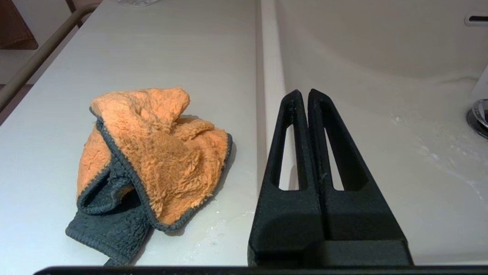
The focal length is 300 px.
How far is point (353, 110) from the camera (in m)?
0.325
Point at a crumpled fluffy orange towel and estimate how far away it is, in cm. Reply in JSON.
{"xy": [159, 151], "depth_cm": 17.7}
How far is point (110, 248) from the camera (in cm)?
16.8
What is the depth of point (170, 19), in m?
0.410
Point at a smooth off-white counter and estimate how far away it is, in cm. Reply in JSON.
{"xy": [177, 49], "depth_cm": 35.7}
